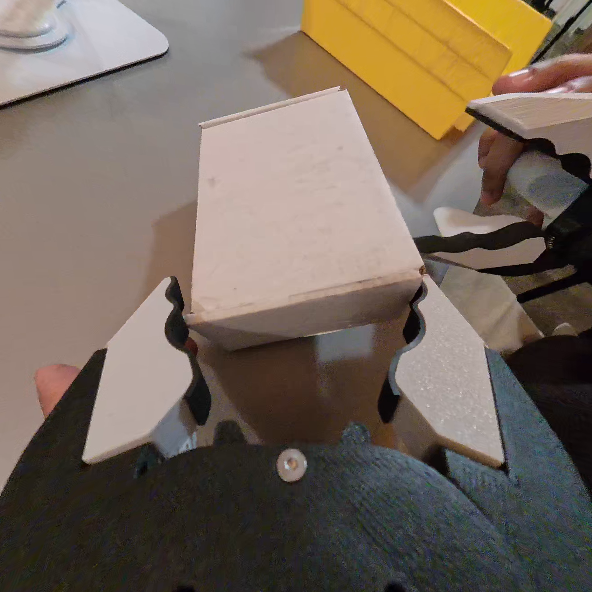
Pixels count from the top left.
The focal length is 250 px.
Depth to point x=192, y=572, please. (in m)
Approx. 0.038 m
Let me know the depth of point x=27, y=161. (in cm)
Approx. 18.5 cm
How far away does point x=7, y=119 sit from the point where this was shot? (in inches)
Approx. 7.6 in
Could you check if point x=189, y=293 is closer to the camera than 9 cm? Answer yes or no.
No
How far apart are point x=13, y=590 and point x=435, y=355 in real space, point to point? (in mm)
Approx. 102 mm
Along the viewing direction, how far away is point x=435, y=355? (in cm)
Approx. 8.0 cm
